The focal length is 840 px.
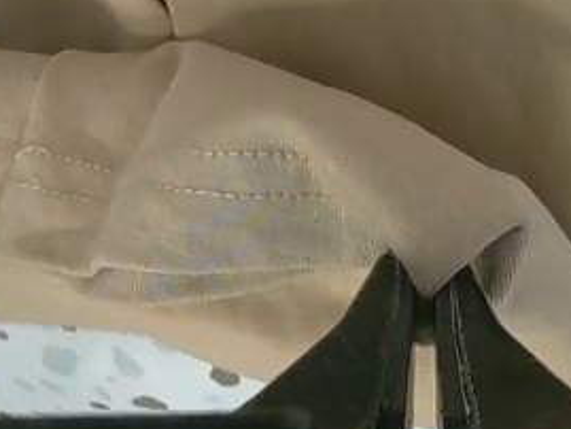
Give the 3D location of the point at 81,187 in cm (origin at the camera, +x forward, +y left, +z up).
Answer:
(18.1, 4.1, 0.6)

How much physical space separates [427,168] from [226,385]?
20.9 centimetres

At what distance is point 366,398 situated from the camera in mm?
83

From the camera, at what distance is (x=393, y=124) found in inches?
6.06

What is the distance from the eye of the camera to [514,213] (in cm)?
14.1

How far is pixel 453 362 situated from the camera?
0.311 ft

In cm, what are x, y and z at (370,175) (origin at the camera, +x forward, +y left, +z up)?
(14.1, -1.4, 0.7)

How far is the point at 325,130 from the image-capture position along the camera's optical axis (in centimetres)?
15.0

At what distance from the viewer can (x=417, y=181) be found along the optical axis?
0.456 ft

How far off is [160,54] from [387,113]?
0.052 m

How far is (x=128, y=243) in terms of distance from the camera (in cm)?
17.3

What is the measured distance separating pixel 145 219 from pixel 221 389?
181 mm

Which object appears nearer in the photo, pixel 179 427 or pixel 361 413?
pixel 179 427

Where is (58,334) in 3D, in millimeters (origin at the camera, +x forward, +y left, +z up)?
(350, 87, -47)

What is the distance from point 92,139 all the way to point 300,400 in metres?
0.109

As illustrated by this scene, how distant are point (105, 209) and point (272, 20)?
0.172 ft

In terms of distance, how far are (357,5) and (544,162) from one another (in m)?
0.054

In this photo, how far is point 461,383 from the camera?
0.086m

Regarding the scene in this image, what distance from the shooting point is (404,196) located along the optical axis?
136mm
